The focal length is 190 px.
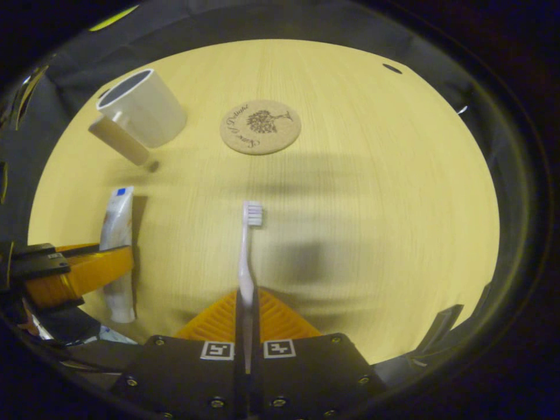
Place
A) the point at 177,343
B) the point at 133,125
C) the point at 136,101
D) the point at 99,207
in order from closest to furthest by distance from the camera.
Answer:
the point at 177,343, the point at 136,101, the point at 133,125, the point at 99,207

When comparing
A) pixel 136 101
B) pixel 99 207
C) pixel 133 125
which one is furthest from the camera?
pixel 99 207

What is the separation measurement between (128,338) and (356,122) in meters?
0.432

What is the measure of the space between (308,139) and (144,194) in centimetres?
19.8

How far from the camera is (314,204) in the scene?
0.171m

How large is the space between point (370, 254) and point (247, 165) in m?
0.155

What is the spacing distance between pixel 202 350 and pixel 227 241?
0.114 metres

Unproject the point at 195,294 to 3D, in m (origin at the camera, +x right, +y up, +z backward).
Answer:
(-0.076, -0.092, -0.147)

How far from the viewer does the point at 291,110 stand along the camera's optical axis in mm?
198

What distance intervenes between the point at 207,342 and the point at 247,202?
0.416 ft

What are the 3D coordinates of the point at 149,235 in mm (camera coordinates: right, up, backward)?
(-135, -31, -160)

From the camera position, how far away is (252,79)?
219mm

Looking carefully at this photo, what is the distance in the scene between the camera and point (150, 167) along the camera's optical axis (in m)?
0.181

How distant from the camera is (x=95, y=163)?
0.191 metres

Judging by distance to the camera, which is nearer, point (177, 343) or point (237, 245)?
point (177, 343)

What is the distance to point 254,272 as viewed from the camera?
6.08 inches

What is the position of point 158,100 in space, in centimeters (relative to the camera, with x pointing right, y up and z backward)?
(-11.9, 13.5, -13.3)

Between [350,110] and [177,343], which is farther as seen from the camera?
[350,110]

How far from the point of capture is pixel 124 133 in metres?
0.109

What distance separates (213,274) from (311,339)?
0.113m

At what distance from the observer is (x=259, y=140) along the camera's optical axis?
18.5cm

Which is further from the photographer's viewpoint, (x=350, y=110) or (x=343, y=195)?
(x=350, y=110)

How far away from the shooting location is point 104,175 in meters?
0.181
